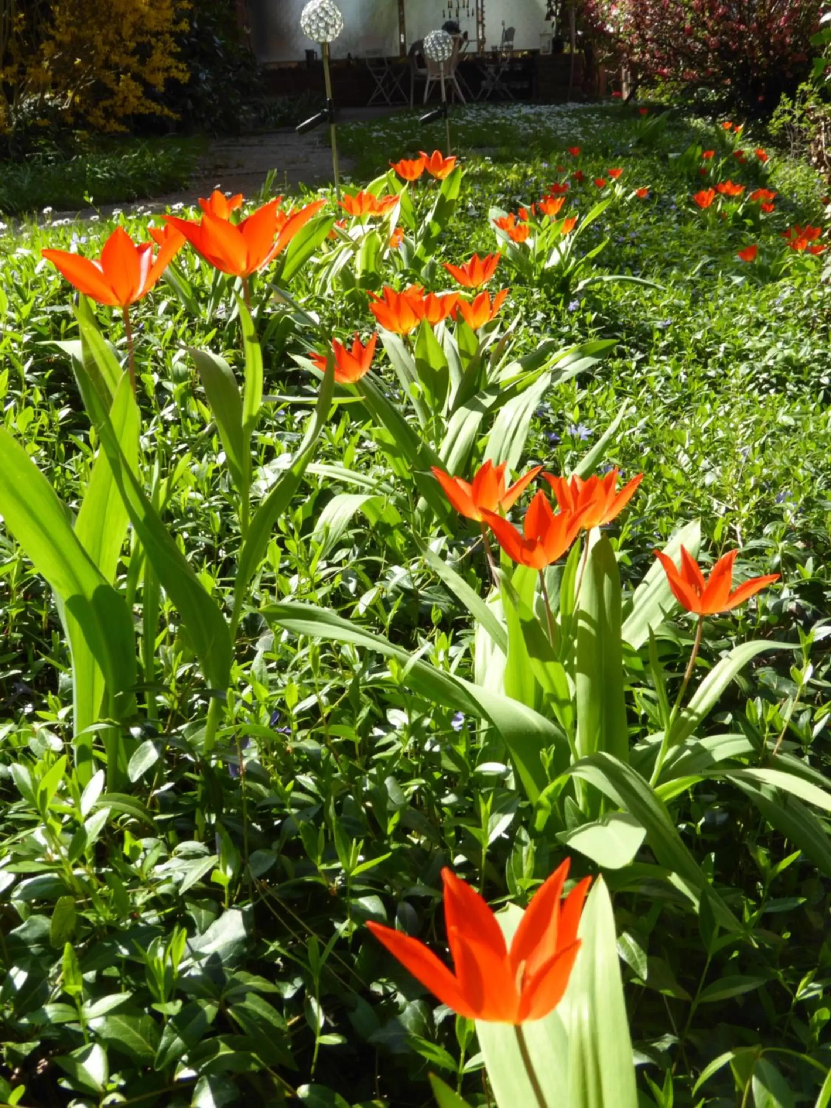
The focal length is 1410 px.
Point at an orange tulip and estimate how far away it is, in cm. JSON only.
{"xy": [491, 954], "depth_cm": 52.5}
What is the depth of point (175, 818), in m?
0.73
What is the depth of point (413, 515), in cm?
92.7
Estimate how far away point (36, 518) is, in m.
0.68
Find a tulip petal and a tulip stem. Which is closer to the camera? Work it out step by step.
Tulip petal: at (540, 924), depth ~ 53.3 cm
Tulip stem: at (678, 703), depth ~ 68.0 cm
Comparison: 53.3 < 68.0
Closer to the camera: tulip petal
